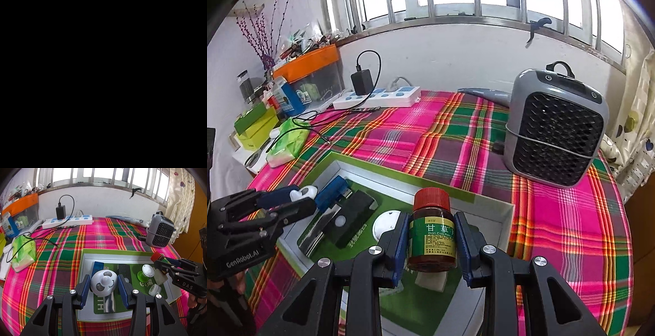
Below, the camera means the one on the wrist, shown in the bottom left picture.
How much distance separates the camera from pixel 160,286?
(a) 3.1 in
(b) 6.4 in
(b)
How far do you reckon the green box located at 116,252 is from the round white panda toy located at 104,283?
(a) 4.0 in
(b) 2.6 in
(a)
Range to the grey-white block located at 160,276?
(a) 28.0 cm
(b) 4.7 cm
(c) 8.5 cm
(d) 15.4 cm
(d)
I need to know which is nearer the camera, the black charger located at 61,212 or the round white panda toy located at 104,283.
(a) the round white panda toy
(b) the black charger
(a)
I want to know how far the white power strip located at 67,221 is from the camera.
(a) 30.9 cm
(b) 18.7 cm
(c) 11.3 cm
(a)
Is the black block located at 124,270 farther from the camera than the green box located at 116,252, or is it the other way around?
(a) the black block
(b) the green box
(b)
